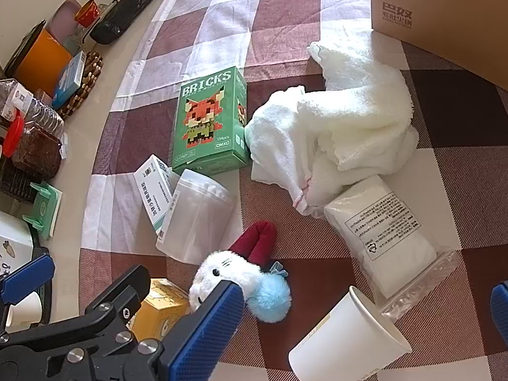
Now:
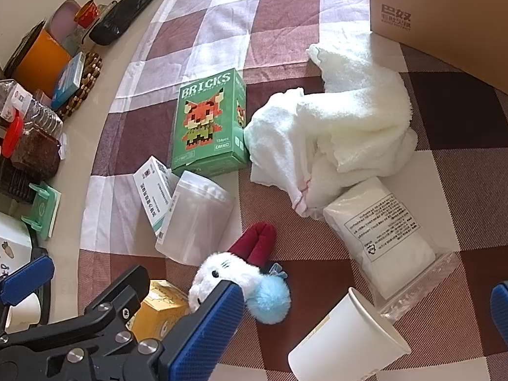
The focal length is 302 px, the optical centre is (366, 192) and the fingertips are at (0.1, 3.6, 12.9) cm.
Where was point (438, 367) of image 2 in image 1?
[439, 366]
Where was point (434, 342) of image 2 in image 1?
[435, 341]
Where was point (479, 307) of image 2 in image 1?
[480, 306]
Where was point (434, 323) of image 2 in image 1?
[435, 322]
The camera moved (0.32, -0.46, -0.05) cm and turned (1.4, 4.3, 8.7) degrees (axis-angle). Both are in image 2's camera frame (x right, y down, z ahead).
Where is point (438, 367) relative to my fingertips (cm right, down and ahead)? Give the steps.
In image 1: (439, 366)
Lens distortion: too large to triangulate
Depth by eye ≈ 19.3 cm
Right of the camera ≈ 5.3 cm
Down from the camera ≈ 13.1 cm
Offset = (right, down, depth) - fingertips = (5.3, 13.1, 19.3) - (0.1, 3.6, 12.9) = (5.2, 9.5, 6.4) cm
Would closing now pinch that exact spot? no
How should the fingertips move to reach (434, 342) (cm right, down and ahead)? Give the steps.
In image 1: (435, 341)
Lens distortion: too large to triangulate
Depth by eye ≈ 19.9 cm
Right of the camera ≈ 5.0 cm
Down from the camera ≈ 11.1 cm
Offset = (right, down, depth) - fingertips = (5.0, 11.1, 19.9) - (0.1, 3.6, 12.9) = (4.9, 7.5, 7.0) cm
Would closing now pinch that exact spot? no
